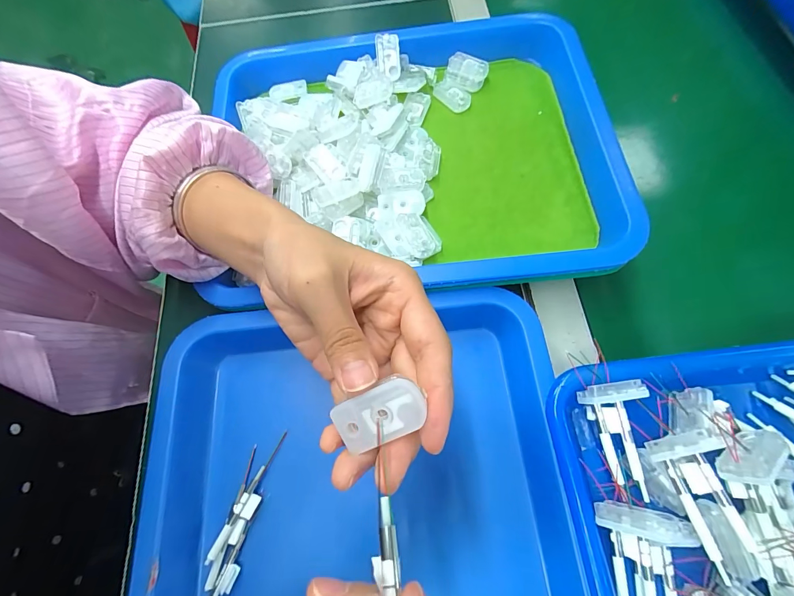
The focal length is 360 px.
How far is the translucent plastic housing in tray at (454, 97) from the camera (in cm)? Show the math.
Endpoints: (433, 88), (470, 106)
Physical size ≈ 3.9 cm
Size in the image = √((470 − 433)² + (106 − 88)²) = 41 px
Distance = focal length × physical size ÷ size in the image = 360 × 3.9 ÷ 41 = 34.2 cm
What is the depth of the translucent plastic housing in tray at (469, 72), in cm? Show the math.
Endpoints: (447, 65), (485, 79)
Physical size ≈ 3.9 cm
Size in the image = √((485 − 447)² + (79 − 65)²) = 40 px
Distance = focal length × physical size ÷ size in the image = 360 × 3.9 ÷ 40 = 35.1 cm
